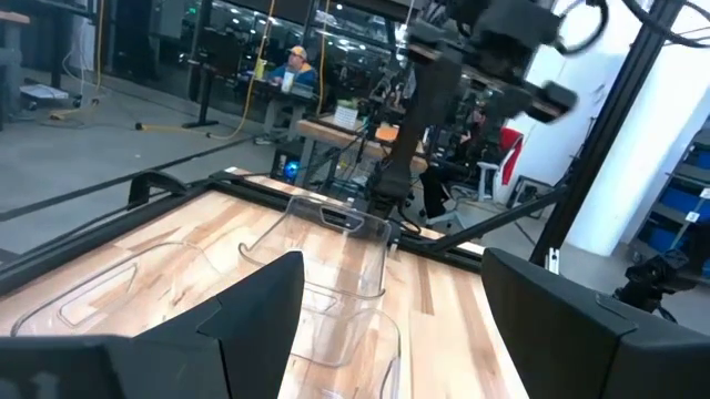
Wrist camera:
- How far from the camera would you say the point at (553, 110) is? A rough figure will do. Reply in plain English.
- Looking through the camera, the point at (553, 110) is about 0.4 m away.
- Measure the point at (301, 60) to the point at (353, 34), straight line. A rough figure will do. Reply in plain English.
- Going straight from the point at (301, 60) to the point at (353, 34) covers 0.8 m.
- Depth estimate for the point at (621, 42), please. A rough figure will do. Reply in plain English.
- In this image, the depth of the point at (621, 42) is roughly 3.7 m.
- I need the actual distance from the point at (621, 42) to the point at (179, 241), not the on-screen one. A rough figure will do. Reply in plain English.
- The distance separating the point at (621, 42) and the point at (179, 241) is roughly 4.7 m.
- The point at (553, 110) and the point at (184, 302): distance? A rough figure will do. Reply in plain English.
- The point at (553, 110) and the point at (184, 302) are 0.5 m apart.
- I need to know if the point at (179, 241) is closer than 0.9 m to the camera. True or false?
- True.
